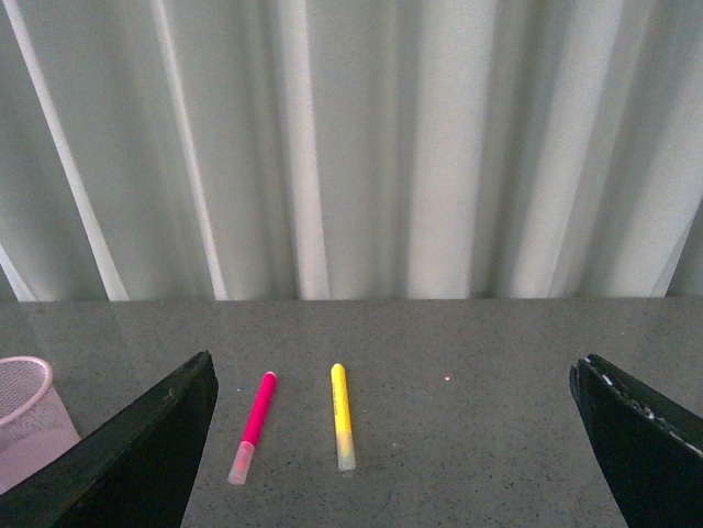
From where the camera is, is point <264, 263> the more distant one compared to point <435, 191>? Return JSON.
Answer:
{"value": true}
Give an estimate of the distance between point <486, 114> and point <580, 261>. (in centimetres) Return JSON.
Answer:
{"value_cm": 30.9}
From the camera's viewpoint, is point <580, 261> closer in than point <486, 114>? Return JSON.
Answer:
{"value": false}
